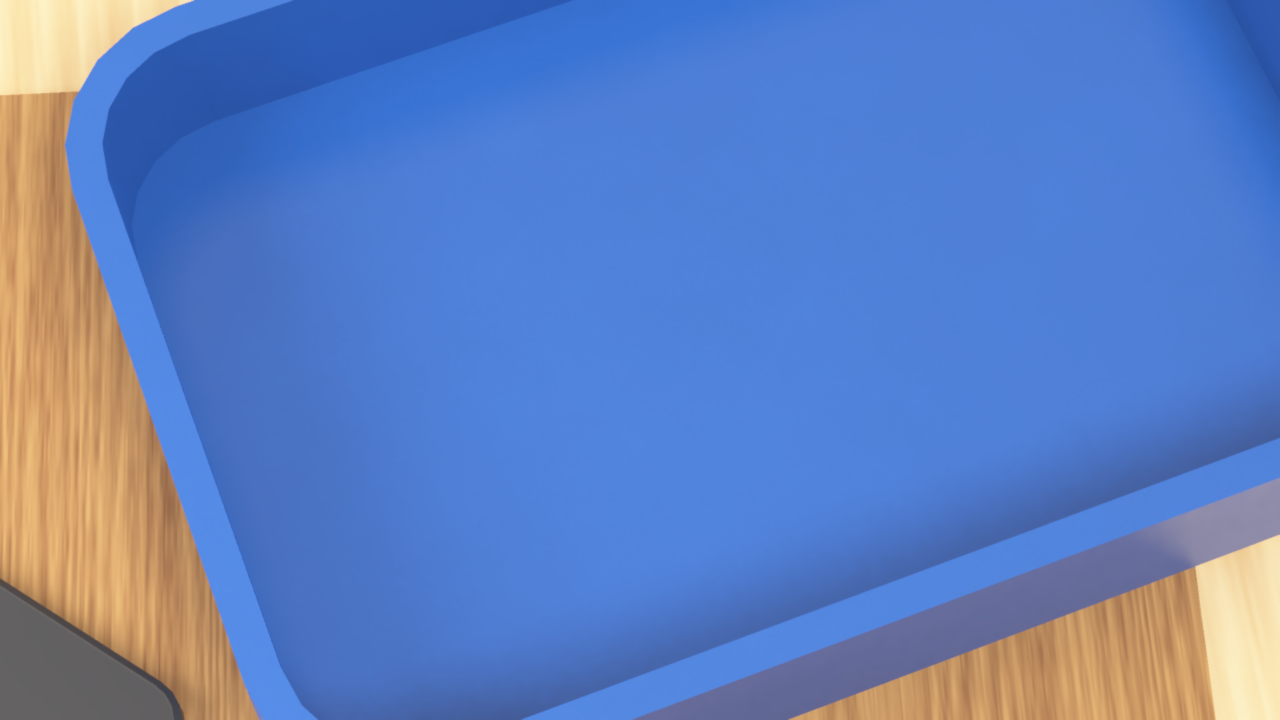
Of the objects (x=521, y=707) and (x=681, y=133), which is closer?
(x=521, y=707)

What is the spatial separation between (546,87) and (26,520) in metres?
0.148

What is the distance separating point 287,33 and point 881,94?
13.1cm

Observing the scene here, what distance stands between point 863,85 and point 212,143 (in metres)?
0.144

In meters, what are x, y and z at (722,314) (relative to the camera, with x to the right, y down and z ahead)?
(0.018, -0.010, 0.652)

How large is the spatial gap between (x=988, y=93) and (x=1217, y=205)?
0.056 meters

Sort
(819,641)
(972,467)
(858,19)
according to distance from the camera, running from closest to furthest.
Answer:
(819,641) < (972,467) < (858,19)

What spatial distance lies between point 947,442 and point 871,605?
66 millimetres

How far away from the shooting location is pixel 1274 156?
667 mm

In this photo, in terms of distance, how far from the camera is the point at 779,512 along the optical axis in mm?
635

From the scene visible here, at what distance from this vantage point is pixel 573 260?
2.157ft

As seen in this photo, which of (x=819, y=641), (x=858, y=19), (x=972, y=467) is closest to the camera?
(x=819, y=641)

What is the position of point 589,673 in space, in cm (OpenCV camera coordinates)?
(-1.0, 6.4, 62.1)

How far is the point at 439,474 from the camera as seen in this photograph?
0.638 metres

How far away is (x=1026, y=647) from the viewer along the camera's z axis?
626mm

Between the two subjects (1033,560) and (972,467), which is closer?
(1033,560)

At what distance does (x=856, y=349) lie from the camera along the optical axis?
649 millimetres

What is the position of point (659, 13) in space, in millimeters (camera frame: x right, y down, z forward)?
(4, -78, 681)

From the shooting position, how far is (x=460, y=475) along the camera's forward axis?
638 millimetres

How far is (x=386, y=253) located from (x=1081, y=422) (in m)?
0.153

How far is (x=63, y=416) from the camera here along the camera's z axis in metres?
0.647

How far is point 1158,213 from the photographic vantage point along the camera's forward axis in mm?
662
